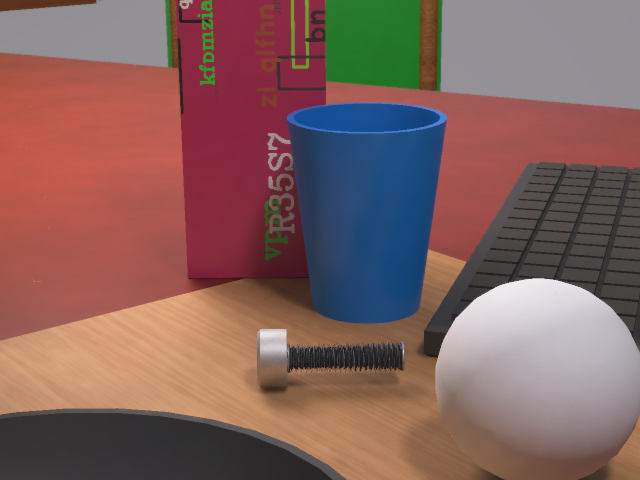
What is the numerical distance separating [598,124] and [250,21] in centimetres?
46.3

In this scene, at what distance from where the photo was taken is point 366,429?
0.439 metres

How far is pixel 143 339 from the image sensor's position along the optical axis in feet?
1.723

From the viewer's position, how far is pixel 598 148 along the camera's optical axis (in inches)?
34.35

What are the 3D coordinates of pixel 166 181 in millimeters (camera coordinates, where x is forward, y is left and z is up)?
(792, 100, 38)

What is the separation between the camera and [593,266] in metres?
0.561

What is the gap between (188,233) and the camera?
594mm

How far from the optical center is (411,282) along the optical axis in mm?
542

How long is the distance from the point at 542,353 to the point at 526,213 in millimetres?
290

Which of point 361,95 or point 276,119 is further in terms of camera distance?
point 361,95

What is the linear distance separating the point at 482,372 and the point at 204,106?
0.252 metres

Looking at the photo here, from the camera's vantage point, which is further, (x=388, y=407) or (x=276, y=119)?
(x=276, y=119)

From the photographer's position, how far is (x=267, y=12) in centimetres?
56.3

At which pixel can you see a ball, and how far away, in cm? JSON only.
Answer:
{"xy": [539, 381], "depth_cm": 36.3}

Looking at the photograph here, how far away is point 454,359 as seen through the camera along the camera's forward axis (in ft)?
1.251

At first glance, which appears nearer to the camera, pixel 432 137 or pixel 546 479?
pixel 546 479

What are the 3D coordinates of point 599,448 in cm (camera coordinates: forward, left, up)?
(37.1, -8.5, -6.4)

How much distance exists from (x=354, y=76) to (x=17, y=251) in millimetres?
1274
